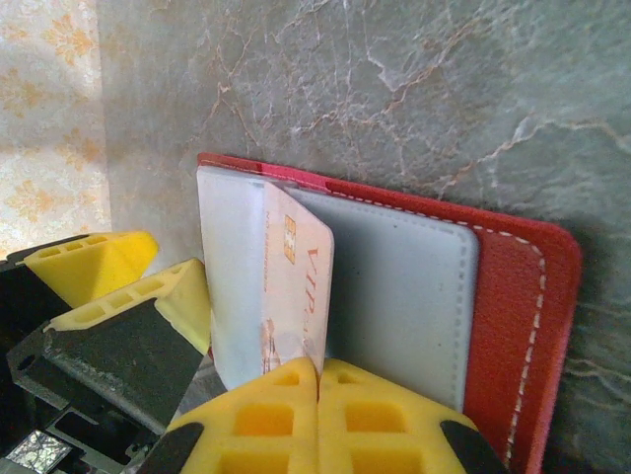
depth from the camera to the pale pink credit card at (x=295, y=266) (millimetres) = 99
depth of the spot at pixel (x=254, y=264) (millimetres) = 135
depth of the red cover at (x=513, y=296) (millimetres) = 61
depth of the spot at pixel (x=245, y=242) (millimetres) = 137
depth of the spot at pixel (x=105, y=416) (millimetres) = 145
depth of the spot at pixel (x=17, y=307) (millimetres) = 190
